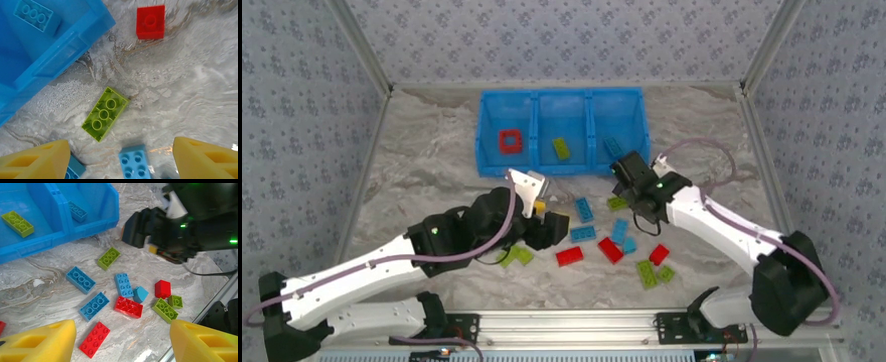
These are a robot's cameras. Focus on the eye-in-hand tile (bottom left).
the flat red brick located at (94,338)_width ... 0.03 meters
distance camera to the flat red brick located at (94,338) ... 0.29 meters
